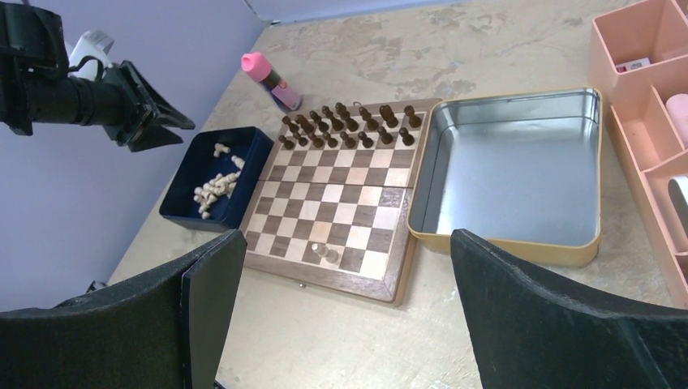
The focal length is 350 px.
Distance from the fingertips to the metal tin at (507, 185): 32.3 centimetres.
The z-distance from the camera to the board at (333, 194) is 50.2 centimetres.
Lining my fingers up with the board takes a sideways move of 2.3 centimetres left.
